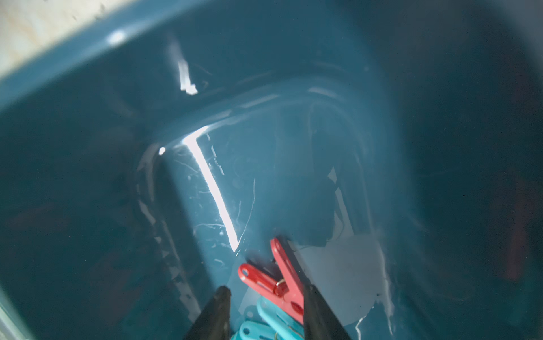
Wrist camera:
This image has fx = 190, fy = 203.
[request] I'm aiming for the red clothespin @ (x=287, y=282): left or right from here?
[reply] Right!
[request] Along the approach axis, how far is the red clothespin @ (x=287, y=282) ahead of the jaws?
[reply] About 1.4 centimeters, forward only.
